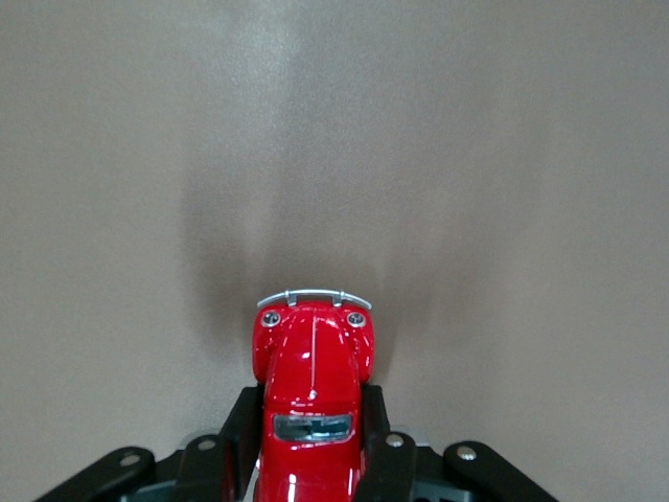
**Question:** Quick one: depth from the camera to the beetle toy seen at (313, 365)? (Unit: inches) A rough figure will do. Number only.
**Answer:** 5

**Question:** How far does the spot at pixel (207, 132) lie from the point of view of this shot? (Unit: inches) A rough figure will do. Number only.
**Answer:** 6

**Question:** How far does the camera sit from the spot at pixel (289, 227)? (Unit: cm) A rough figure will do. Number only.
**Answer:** 16

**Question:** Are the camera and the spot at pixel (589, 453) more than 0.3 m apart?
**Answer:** no

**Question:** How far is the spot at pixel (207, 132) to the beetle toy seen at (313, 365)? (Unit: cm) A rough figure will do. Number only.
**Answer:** 9

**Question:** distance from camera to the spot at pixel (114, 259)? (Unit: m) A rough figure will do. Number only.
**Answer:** 0.16

